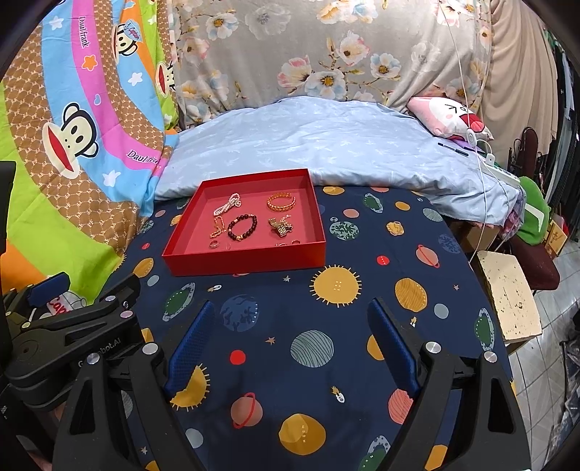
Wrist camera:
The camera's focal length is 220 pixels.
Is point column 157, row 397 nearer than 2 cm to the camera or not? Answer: no
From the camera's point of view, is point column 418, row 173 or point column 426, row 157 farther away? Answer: point column 426, row 157
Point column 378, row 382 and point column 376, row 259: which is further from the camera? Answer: point column 376, row 259
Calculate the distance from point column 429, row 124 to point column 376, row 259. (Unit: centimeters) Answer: 90 cm
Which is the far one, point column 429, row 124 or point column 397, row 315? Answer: point column 429, row 124
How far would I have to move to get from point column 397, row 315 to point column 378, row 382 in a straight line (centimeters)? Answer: 9 cm
